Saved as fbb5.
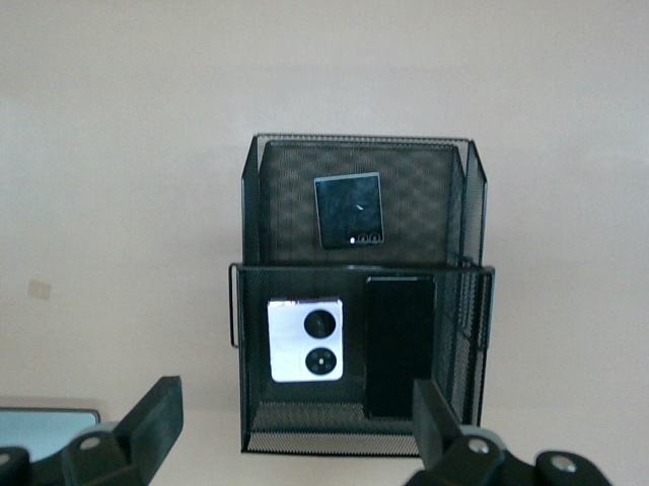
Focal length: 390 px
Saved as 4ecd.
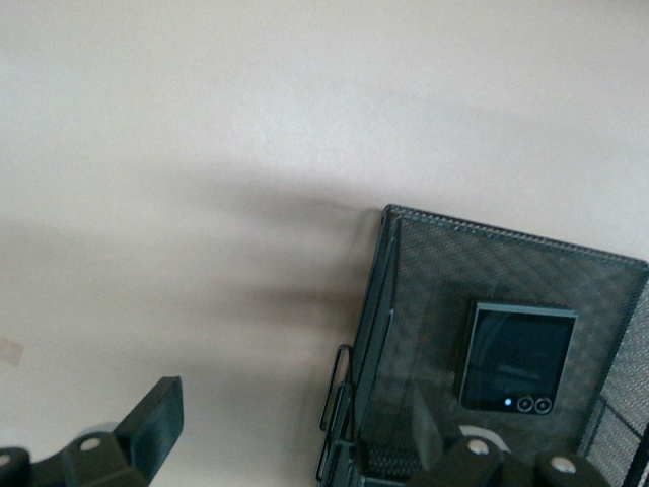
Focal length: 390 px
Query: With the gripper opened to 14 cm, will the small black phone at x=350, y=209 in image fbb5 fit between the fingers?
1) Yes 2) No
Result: 1)
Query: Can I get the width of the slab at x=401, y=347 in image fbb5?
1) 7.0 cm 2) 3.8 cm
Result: 1)
